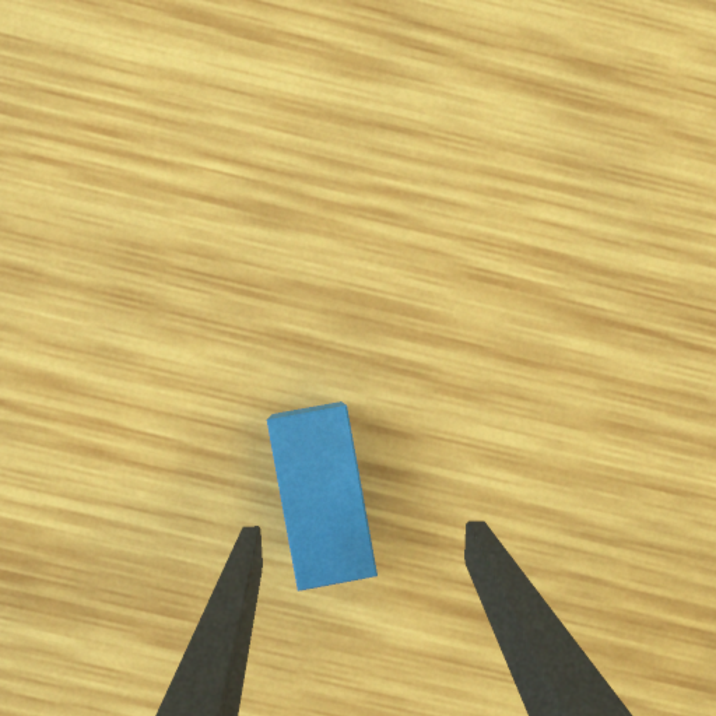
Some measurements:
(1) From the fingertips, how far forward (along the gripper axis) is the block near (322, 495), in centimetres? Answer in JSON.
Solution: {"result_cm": 4.3}
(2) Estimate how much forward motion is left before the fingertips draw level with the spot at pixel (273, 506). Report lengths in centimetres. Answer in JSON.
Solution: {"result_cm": 7.4}
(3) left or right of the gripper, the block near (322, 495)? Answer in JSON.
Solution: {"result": "left"}
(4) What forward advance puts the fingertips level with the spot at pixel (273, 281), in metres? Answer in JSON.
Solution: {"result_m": 0.100}
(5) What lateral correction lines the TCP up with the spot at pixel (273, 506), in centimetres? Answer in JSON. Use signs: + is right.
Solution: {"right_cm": -3.2}
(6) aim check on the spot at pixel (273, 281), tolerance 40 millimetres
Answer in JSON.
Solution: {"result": false}
